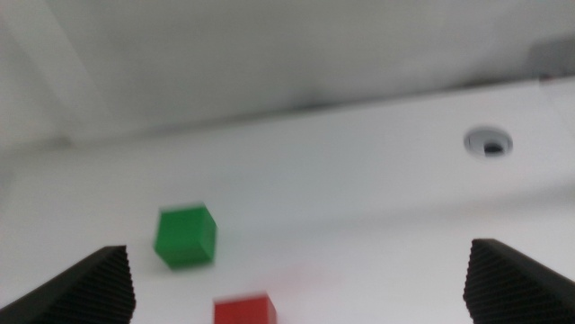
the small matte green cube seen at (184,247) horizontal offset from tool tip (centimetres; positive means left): 11.6
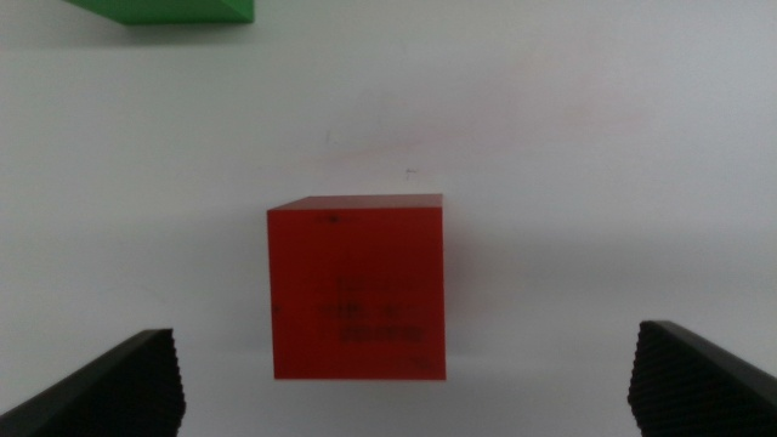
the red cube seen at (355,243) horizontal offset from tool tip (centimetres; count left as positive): 1.4
